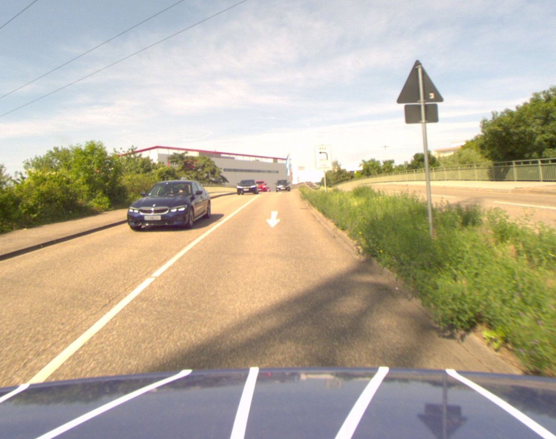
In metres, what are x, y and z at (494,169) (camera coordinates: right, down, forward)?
(13.73, -3.28, 25.26)

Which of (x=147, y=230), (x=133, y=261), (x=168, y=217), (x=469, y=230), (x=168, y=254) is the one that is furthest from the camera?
(x=147, y=230)

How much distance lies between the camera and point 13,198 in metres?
12.6

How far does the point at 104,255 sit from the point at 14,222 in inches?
224

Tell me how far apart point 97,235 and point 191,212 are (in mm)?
2859

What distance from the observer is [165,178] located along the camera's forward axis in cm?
3051

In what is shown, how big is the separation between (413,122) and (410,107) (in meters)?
0.25

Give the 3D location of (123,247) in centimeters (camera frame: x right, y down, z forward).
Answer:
(-369, 65, 896)

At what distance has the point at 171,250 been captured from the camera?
864 centimetres

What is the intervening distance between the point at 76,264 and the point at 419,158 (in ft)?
166

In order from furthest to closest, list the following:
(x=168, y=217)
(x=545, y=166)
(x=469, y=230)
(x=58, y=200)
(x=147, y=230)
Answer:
(x=545, y=166) > (x=58, y=200) > (x=147, y=230) > (x=168, y=217) > (x=469, y=230)

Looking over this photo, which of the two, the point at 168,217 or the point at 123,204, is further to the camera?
the point at 123,204

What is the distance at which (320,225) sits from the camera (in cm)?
1168

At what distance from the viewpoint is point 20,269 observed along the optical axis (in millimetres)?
7079

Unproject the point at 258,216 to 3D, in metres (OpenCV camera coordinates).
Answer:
(-0.83, -0.15, 14.45)

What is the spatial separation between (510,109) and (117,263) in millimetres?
22582

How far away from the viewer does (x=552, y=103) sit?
20587 mm

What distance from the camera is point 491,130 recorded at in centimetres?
2231

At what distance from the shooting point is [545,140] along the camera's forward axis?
68.8ft

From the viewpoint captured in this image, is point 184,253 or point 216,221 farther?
point 216,221

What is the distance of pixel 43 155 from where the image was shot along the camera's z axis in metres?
72.4

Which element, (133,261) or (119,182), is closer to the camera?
(133,261)

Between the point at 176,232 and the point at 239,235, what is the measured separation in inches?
88.0
